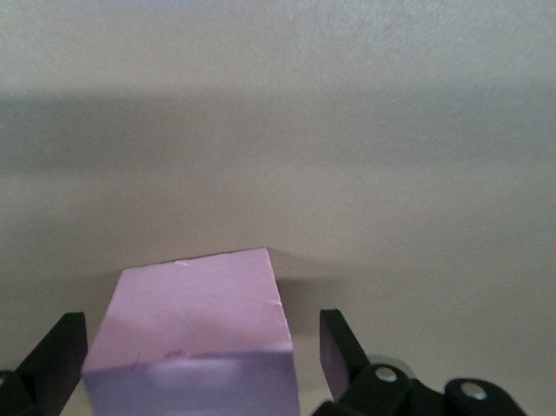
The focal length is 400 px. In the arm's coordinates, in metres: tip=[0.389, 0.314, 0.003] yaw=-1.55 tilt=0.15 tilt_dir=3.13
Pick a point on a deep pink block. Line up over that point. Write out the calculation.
Deep pink block: at (192, 341)
Spot straight below the gripper: (205, 303)
Offset right in the picture: about -0.001 m
Offset up in the picture: about 0.020 m (measured parallel to the ground, though from here the point appears below the landing spot)
Picture right, in the arm's axes = (cos(yaw), sin(yaw)) = (cos(-1.55), sin(-1.55)) = (0.021, -1.000)
Picture up, in the arm's axes = (-sin(yaw), cos(yaw)) = (1.000, 0.021)
Move = offset right * picture right + offset up * picture up = -0.001 * (0.021, -1.000) + 0.020 * (1.000, 0.021) = (0.020, 0.001) m
Goal = tip + move = (0.389, 0.314) + (0.020, 0.001) = (0.409, 0.315) m
Distance to move = sqrt(0.020^2 + 0.001^2) = 0.02002 m
Lined up before moving (within 0.02 m)? 0.02002 >= 0.02, so no
